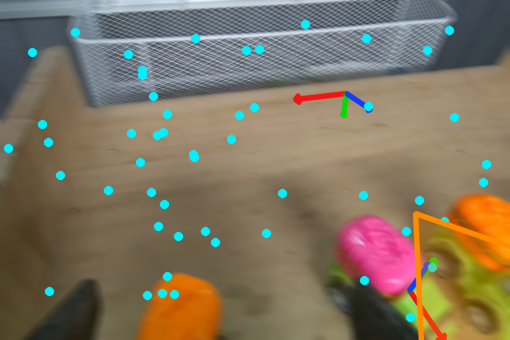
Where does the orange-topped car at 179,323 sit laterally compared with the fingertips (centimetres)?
1.3 cm to the left, approximately.
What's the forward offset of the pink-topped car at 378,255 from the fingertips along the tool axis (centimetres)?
Roughly 2.1 cm ahead of the tips.
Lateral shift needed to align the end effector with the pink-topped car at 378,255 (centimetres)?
6.2 cm to the right, approximately.
